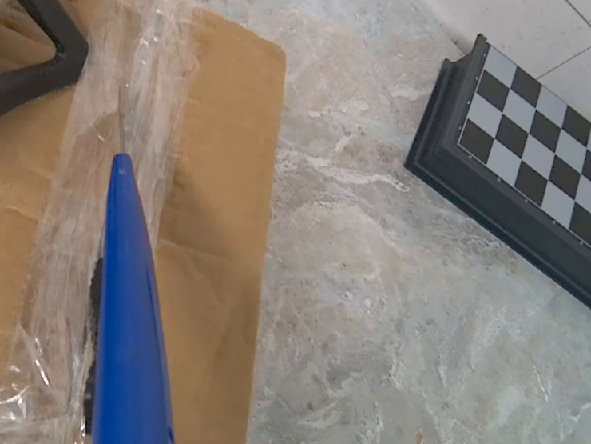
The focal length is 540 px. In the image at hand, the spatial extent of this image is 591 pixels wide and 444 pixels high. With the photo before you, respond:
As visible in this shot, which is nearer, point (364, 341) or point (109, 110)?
point (109, 110)

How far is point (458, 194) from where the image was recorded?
509 millimetres

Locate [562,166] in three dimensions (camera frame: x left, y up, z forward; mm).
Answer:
(-205, 43, 535)

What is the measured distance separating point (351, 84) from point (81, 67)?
1.083 feet

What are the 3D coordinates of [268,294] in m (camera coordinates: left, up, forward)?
(0.023, -0.049, 0.396)

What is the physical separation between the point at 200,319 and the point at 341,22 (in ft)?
1.237

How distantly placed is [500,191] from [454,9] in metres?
0.197

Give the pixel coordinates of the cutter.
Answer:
(129, 314)

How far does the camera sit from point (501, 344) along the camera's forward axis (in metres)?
0.496

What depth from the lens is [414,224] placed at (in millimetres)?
486

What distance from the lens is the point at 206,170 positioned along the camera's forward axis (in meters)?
0.214

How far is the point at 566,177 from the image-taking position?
534 millimetres

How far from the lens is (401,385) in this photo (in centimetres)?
43.5

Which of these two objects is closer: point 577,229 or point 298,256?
point 298,256

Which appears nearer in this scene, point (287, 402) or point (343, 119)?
point (287, 402)

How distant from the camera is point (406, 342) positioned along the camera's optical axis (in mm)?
448

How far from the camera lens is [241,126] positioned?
229 millimetres

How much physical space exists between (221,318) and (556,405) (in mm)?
389
